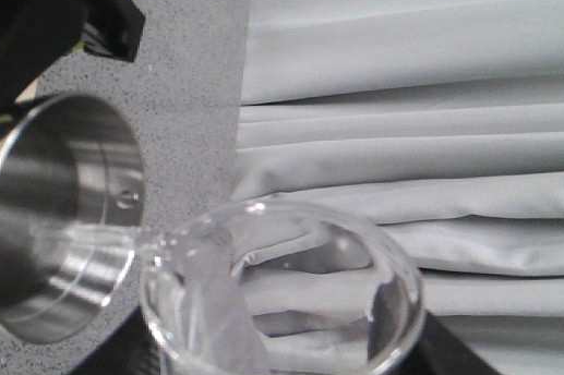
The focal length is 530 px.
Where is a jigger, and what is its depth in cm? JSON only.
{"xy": [55, 162], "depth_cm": 10.4}
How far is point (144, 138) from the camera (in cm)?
43.2
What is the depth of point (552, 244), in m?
0.498
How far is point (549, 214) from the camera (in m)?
0.504
